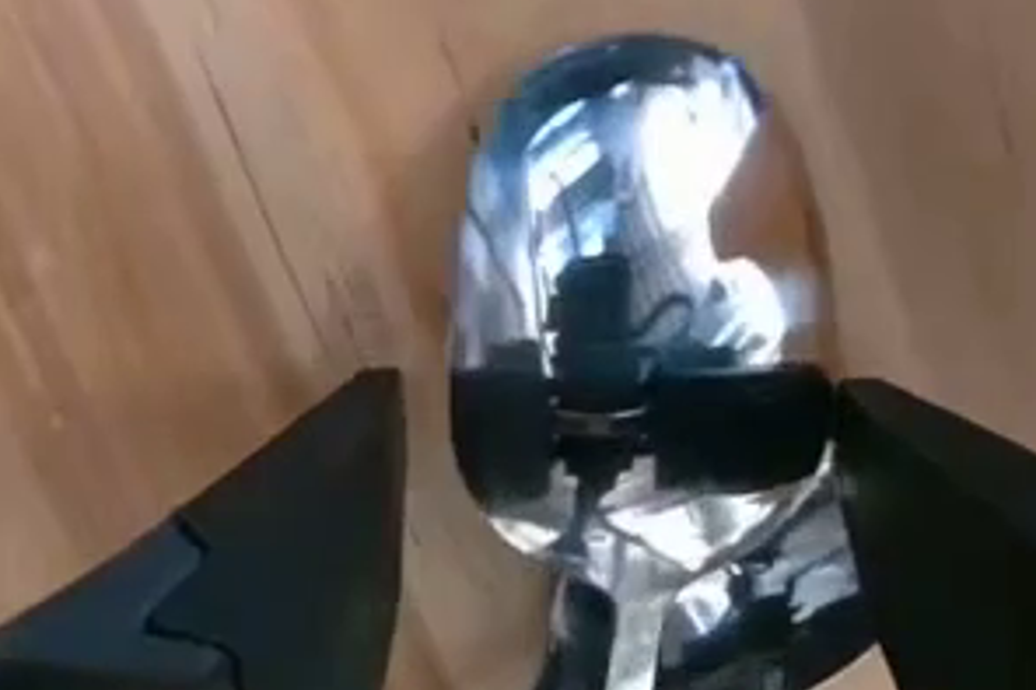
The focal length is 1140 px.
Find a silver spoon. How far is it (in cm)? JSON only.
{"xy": [642, 394], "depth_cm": 10.1}
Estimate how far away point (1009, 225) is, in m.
0.116
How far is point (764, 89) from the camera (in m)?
0.108
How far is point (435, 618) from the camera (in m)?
0.119
